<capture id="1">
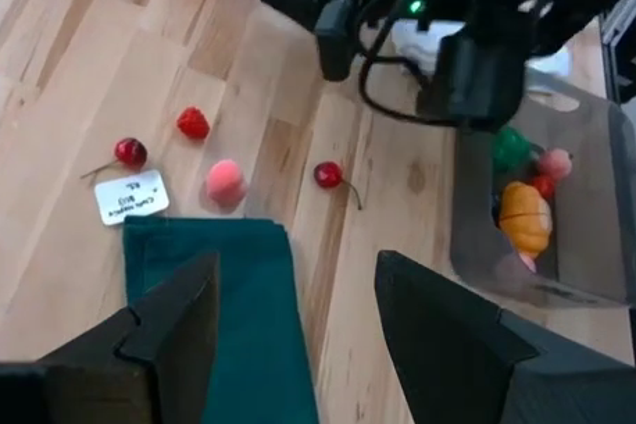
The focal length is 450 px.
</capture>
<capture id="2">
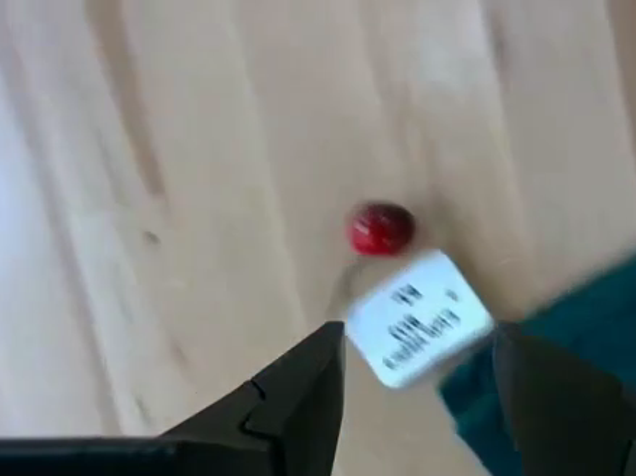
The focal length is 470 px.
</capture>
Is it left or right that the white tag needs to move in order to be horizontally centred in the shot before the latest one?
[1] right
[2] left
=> 1
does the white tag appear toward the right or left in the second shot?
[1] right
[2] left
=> 1
